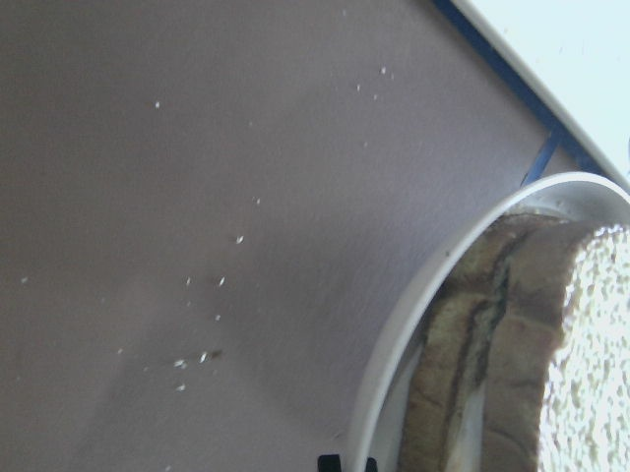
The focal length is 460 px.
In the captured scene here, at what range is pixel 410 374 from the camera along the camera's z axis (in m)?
0.170

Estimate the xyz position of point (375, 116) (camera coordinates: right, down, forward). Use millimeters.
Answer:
(29, -58, 218)

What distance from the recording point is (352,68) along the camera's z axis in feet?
0.686

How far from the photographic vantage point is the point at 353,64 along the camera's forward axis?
0.686 feet

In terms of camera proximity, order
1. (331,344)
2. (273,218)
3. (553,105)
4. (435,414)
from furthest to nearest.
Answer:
(553,105), (331,344), (273,218), (435,414)

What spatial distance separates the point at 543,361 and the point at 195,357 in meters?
0.137

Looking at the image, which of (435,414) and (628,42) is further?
(628,42)

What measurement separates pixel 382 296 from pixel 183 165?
4.62 inches

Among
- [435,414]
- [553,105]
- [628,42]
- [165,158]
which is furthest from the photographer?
[628,42]

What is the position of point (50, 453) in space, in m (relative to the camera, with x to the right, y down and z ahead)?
(-0.106, 0.086, 0.182)

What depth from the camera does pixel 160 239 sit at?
18.7 cm

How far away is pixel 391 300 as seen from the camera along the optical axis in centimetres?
23.8

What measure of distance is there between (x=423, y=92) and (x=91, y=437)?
215mm

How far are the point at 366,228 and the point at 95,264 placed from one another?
0.121 m

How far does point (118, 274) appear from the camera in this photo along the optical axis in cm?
18.2

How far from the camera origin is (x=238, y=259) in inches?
7.93

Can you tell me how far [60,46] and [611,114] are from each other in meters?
0.299

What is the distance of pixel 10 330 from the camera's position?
0.170 m

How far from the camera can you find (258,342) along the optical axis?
0.211m

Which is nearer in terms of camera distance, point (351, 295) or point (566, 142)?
point (351, 295)

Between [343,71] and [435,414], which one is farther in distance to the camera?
[343,71]

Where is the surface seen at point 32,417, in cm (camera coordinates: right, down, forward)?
(-11.0, 7.0, 17.7)
